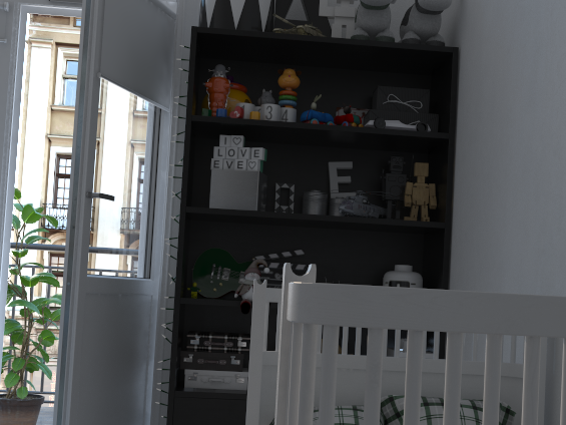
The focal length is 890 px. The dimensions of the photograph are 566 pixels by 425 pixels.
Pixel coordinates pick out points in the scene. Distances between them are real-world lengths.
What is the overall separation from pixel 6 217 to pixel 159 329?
30.2 inches

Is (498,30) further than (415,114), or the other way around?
(415,114)

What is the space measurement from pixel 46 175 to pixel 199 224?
23.2m

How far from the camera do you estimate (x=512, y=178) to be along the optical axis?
2.36 m

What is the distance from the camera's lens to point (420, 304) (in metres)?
0.67

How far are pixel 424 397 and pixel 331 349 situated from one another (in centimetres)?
134

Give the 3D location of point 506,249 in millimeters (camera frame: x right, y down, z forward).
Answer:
(603, 99, 2376)

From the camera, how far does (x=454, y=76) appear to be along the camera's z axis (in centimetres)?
304

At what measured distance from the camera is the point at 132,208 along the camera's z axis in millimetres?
3234

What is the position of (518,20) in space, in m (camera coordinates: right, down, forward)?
(0.64, -0.52, 2.41)

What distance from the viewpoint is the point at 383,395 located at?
6.70 feet

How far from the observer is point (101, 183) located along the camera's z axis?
9.88ft

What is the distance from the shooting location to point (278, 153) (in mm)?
3321

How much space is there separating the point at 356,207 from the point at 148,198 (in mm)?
816

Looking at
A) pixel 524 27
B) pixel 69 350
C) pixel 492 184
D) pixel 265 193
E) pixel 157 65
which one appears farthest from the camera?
pixel 157 65

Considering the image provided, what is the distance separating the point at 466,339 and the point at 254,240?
3.03 ft

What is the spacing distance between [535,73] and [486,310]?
66.6 inches

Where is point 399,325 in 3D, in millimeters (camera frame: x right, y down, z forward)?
(88, 85, 668)

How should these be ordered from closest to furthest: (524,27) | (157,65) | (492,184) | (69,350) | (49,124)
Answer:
(524,27) → (492,184) → (69,350) → (157,65) → (49,124)

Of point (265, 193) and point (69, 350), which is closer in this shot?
point (69, 350)

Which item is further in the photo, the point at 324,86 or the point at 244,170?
the point at 324,86

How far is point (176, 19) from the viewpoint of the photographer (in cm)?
340

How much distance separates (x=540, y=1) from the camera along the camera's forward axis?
2235 millimetres
